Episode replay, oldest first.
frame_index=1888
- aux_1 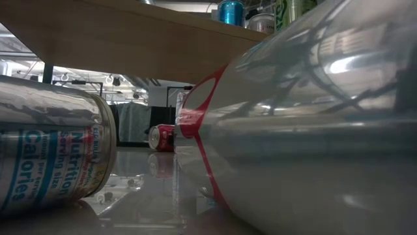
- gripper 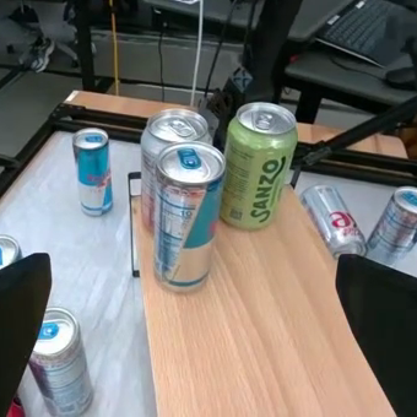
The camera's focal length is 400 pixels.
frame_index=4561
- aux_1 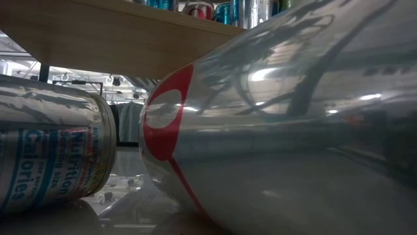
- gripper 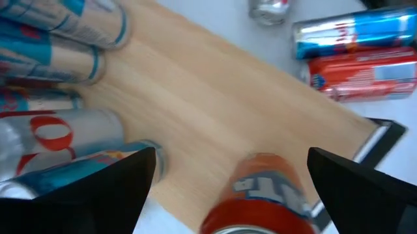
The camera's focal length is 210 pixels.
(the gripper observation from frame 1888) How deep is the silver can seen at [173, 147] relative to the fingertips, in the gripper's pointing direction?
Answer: The approach depth from the fingertips to the silver can seen at [173, 147] is about 20.8 cm.
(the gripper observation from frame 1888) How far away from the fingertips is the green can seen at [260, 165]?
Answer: The distance separating the green can seen at [260, 165] from the fingertips is 27.5 cm.
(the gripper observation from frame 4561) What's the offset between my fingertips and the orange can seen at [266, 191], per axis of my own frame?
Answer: Along the gripper's own axes, the orange can seen at [266, 191] is offset from the fingertips by 2.1 cm to the right, 2.1 cm down and 0.2 cm back.
